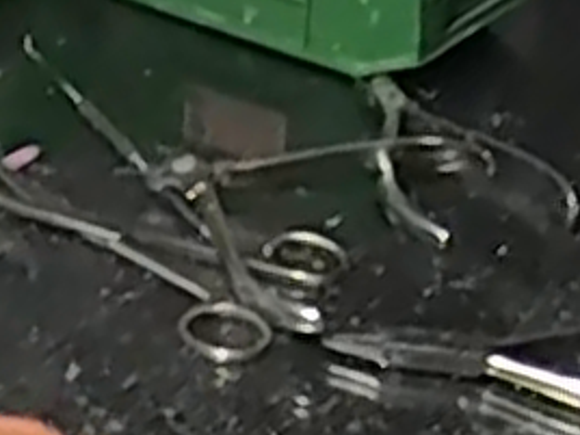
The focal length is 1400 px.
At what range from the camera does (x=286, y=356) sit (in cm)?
42.2

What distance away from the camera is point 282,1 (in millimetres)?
599

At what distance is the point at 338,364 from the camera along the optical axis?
0.42 m

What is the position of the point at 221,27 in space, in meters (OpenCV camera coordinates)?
(-0.030, -0.084, 0.624)

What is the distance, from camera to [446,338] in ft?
1.37

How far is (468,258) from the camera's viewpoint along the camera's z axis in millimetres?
478

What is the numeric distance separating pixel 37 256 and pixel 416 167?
0.445ft

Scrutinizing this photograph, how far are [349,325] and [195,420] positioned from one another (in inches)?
2.67

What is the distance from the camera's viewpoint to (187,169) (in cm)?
49.0

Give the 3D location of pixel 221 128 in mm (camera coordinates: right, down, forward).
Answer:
(-32, -41, 654)

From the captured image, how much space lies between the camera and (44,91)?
55.3 cm

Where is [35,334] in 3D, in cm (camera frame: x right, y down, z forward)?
(-7.8, 3.6, 42.6)

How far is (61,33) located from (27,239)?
176 millimetres

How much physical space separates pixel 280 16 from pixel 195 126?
8.3 centimetres

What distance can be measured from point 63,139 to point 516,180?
0.17m

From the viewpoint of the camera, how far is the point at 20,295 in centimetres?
44.2

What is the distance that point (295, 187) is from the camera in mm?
502
